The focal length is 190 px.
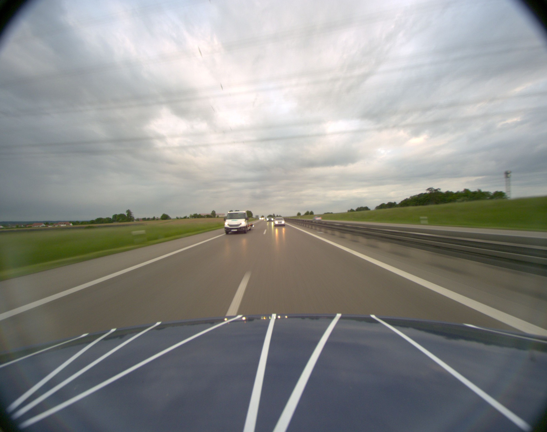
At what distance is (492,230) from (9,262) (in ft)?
101

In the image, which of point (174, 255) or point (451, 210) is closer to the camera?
point (174, 255)

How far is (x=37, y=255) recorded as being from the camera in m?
8.17

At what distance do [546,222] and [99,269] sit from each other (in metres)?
31.0

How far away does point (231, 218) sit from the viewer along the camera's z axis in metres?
18.6

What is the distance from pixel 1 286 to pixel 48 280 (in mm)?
874

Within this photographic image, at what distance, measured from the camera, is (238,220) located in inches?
722

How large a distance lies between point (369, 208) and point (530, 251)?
6880 cm

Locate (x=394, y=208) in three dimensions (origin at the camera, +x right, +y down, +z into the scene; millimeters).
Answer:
(30073, -2533, 48163)

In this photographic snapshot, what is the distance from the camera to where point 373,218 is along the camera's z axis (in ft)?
145

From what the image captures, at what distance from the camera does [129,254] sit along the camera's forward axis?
393 inches

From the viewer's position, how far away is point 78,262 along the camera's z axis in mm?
7836

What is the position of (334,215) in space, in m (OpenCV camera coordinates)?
(23.77, -0.96, 76.13)

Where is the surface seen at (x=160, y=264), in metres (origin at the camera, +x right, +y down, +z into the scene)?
(-4.29, 1.76, 7.24)

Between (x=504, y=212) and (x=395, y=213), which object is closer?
(x=504, y=212)

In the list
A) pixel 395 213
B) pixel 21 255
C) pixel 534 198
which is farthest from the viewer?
pixel 395 213

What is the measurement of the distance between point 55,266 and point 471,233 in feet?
82.9

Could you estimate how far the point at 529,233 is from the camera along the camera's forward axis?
555 inches

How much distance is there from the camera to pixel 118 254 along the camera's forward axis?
974 centimetres

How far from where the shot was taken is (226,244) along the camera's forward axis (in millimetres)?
12044

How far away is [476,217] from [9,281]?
3683 cm

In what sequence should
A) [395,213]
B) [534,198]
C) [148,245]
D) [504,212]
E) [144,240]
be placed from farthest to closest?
[395,213] → [534,198] → [504,212] → [144,240] → [148,245]

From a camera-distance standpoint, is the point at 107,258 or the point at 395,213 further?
the point at 395,213
